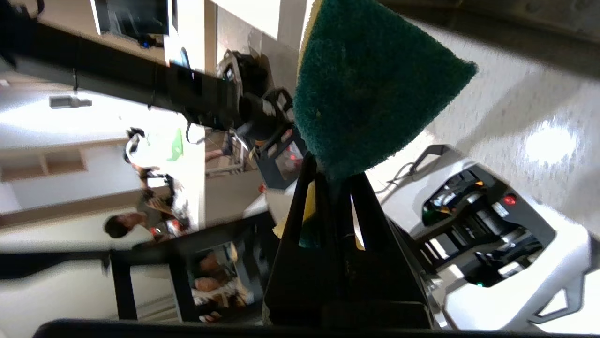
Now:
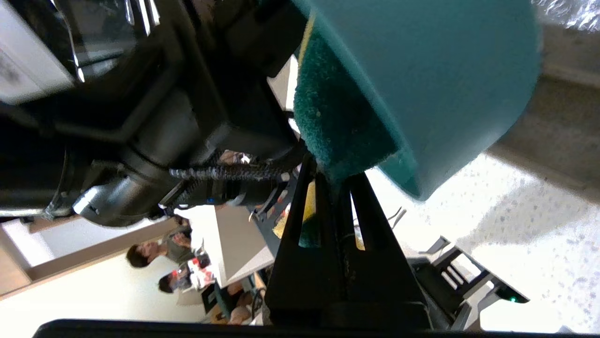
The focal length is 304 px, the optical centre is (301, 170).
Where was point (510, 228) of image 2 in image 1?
[509, 120]
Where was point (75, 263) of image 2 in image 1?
[46, 217]
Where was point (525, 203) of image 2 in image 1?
[526, 93]
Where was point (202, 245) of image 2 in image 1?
[185, 206]
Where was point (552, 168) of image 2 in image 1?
[554, 61]
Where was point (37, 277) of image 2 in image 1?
[3, 225]
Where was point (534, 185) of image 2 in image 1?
[537, 74]
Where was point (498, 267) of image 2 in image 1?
[493, 161]
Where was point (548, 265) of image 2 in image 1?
[537, 148]
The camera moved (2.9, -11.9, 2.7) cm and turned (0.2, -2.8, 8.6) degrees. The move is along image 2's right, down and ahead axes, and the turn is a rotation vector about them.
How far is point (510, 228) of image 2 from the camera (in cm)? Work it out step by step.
In image 1: (509, 120)
Lens distortion: small
Without the rotation = (509, 120) rotated by (-0.2, 2.8, -8.6) degrees = (521, 87)
Disparity in y = 87 - 228 = -141 px
Pixels from centre = 87 - 170 = -83 px
Depth = (focal length * move down - pixels from centre * move ahead) / disparity = (304 * (-11.9) - (-83) * 2.7) / (-141) = (-3617.6 - (-224.1)) / (-141) = -3393.5 / (-141) = 24.1 cm
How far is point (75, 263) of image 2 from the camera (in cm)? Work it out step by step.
In image 1: (46, 217)
Lens distortion: small
Without the rotation = (46, 217) rotated by (-0.2, 2.8, -8.6) degrees = (80, 251)
Disparity in y = 251 - 263 = -12 px
Pixels from centre = 251 - 170 = 81 px
Depth = (focal length * move down - pixels from centre * move ahead) / disparity = (304 * (-11.9) - 81 * 2.7) / (-12) = (-3617.6 - 218.7) / (-12) = -3836.3 / (-12) = 319.7 cm
